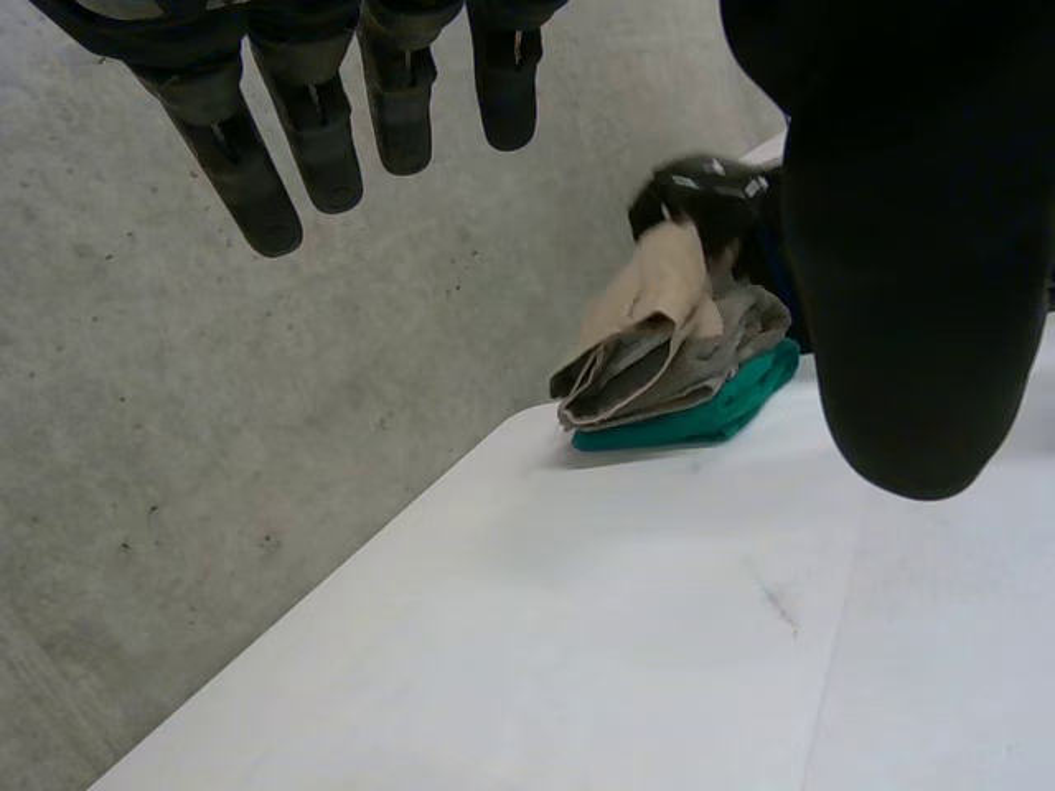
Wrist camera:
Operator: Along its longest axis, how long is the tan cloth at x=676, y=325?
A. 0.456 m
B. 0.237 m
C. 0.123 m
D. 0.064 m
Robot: B. 0.237 m
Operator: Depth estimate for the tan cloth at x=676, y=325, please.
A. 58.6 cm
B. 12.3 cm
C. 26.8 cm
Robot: A. 58.6 cm
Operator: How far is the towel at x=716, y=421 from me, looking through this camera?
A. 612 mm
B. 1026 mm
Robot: A. 612 mm
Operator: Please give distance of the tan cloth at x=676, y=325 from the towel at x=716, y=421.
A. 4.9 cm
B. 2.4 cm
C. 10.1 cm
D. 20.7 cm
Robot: C. 10.1 cm
